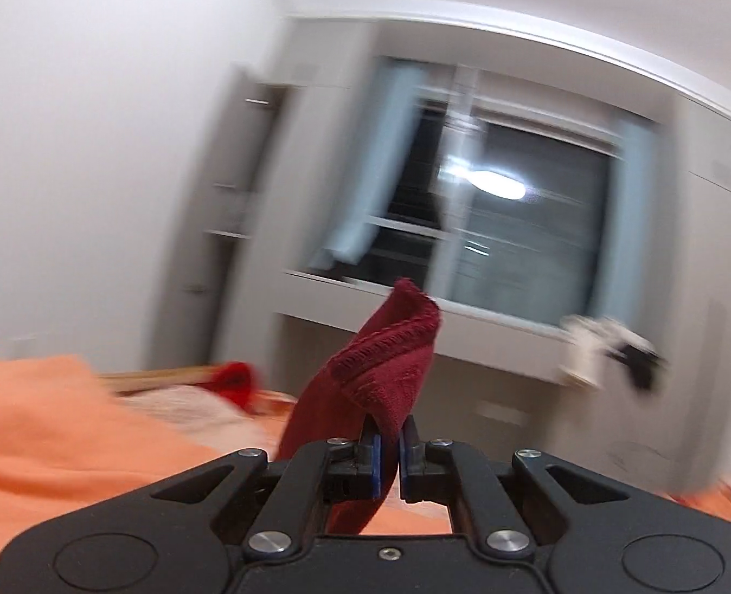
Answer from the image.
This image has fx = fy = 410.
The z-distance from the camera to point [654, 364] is 144.2 centimeters.
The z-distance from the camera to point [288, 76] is 198.0 centimeters.
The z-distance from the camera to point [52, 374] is 52.3 centimeters.
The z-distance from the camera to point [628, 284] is 190.9 centimeters.
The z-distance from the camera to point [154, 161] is 152.1 centimeters.
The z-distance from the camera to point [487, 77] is 225.6 centimeters.
